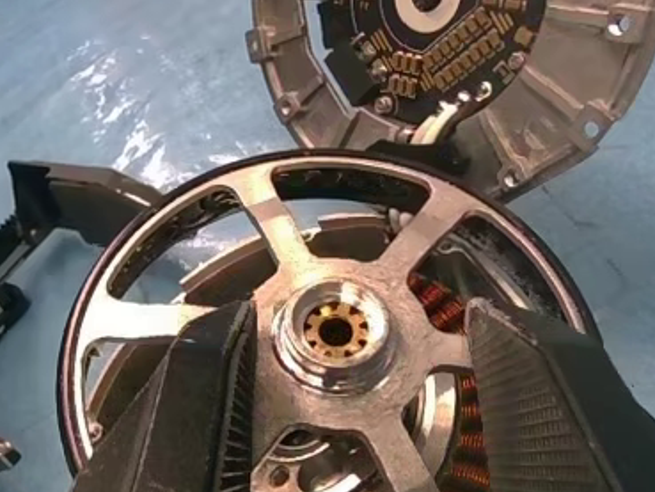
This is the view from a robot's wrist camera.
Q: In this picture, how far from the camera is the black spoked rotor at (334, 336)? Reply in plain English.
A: Somewhere near 103 mm.
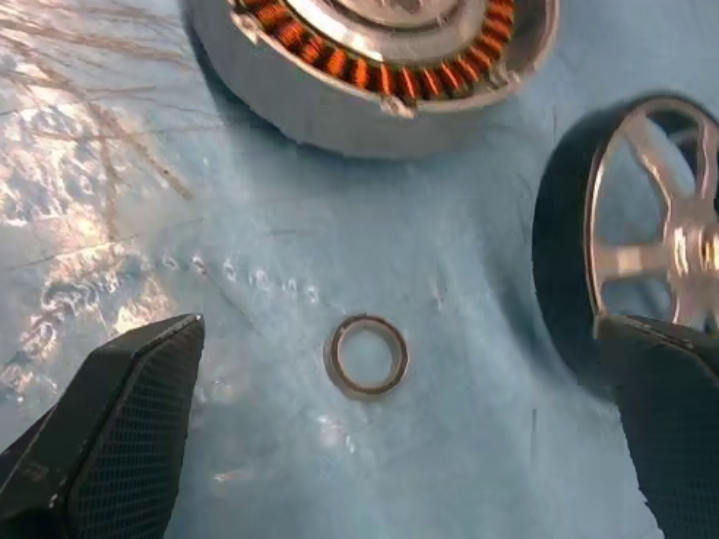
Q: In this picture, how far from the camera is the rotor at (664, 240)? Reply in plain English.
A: Somewhere near 150 mm.
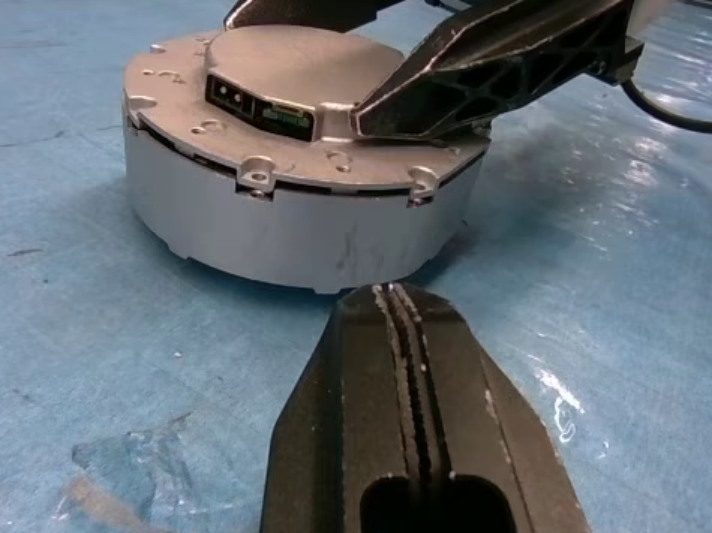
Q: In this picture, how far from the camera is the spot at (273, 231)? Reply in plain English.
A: Somewhere near 125 mm.
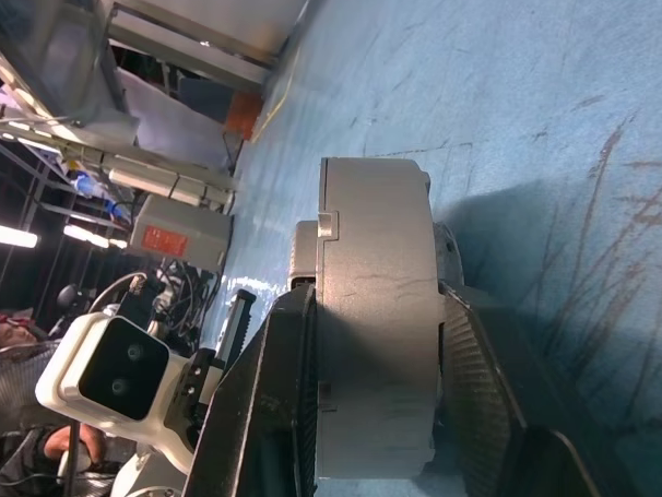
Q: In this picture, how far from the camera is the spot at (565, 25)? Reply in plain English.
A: Somewhere near 129 mm.
